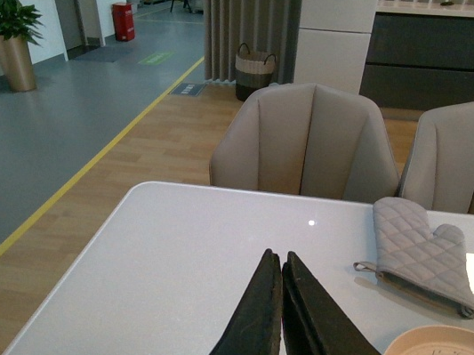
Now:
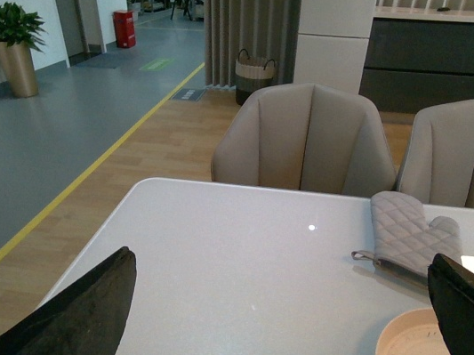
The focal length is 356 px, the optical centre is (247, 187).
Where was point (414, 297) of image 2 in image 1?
[418, 312]
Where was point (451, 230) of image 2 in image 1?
[456, 240]
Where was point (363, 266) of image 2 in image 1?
[365, 277]
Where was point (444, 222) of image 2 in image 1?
[448, 231]
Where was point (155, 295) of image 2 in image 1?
[150, 309]
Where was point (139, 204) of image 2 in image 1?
[135, 209]
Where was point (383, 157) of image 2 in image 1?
[386, 161]
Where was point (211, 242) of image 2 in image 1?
[208, 251]
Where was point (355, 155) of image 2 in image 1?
[357, 158]
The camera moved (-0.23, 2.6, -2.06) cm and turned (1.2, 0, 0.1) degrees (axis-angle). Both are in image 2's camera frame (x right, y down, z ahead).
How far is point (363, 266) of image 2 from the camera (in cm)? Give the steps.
Same point in image 1: (365, 277)
Lens distortion: small
Corrected for the turn = (365, 277) rotated by (-1.2, 0, -0.1) degrees = (366, 285)
Shift in y = 285 - 266 = 19 px
Pixels from centre = 285 - 187 = 98 px
Depth = (focal length * move down - pixels from centre * move ahead) / shift = (356 * 2.6 - 98 * (-2.06)) / 19 = (925.6 - (-201.88)) / 19 = 1127.48 / 19 = 59.3 cm
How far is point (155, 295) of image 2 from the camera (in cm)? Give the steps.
Same point in image 1: (150, 309)
Lens distortion: small
Corrected for the turn = (150, 309) rotated by (-1.2, 0, -0.1) degrees = (149, 318)
Shift in y = 318 - 295 = 23 px
Pixels from centre = 318 - 187 = 131 px
Depth = (focal length * move down - pixels from centre * move ahead) / shift = (356 * 2.6 - 131 * (-2.06)) / 23 = (925.6 - (-269.86)) / 23 = 1195.46 / 23 = 52.0 cm
